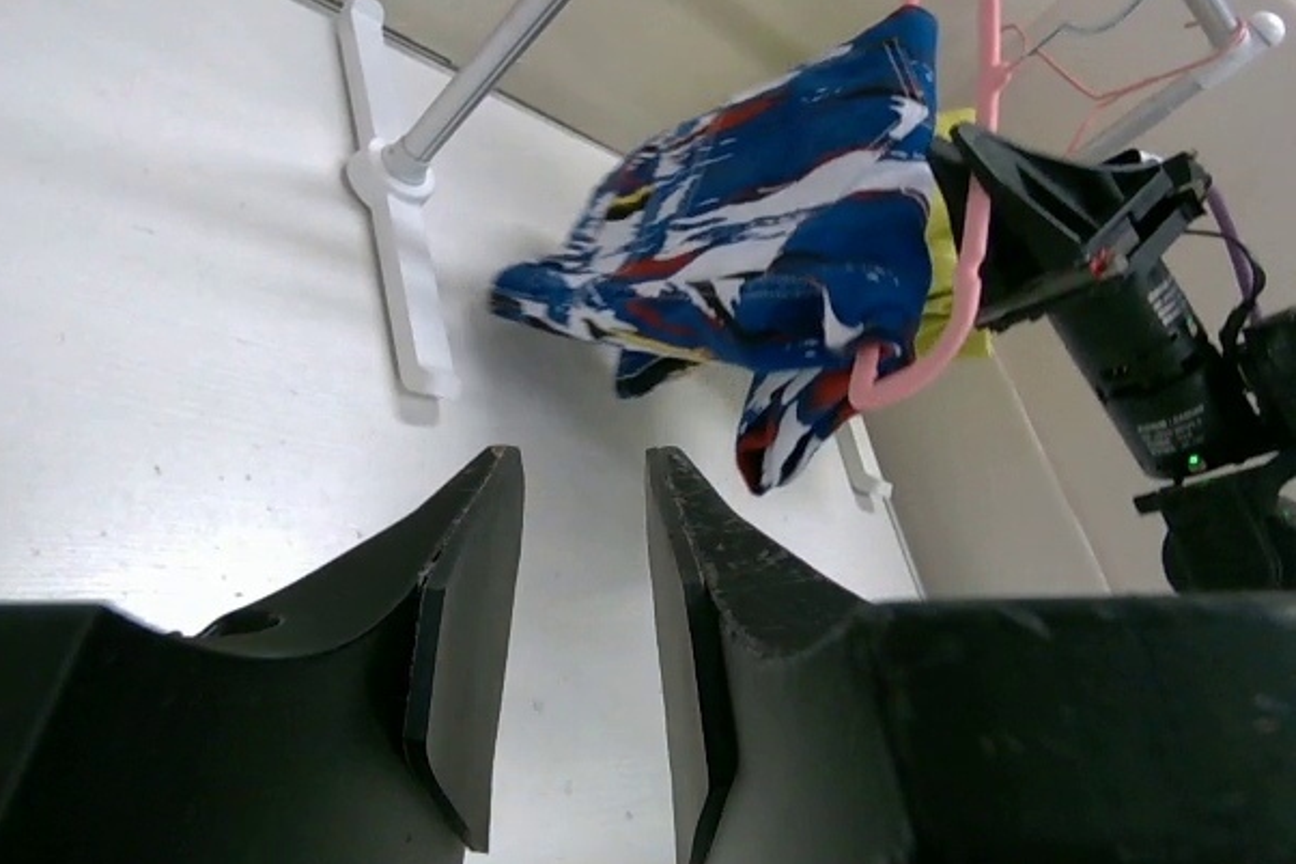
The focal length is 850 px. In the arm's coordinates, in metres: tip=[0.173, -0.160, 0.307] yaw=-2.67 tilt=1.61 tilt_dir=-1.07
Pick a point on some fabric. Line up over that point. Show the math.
Fabric: pixel (752, 240)
Going straight down, the gripper lands at: (125, 819)
Error right in the image: about 0.173 m
Error up in the image: about 0.272 m
Image right, in the arm's axes = (cos(yaw), sin(yaw)) = (cos(-2.67), sin(-2.67)) = (-0.891, -0.454)
Image up, in the arm's axes = (-sin(yaw), cos(yaw)) = (0.454, -0.891)
Move = error right * image right + error up * image up = 0.173 * (-0.891, -0.454) + 0.272 * (0.454, -0.891) = (-0.031, -0.321) m
Goal = tip + move = (0.173, -0.160) + (-0.031, -0.321) = (0.142, -0.481) m
Distance to move = sqrt((-0.031)^2 + (-0.321)^2) = 0.322 m
Already lined up (within 0.02 m)? 0.322 >= 0.02, so no
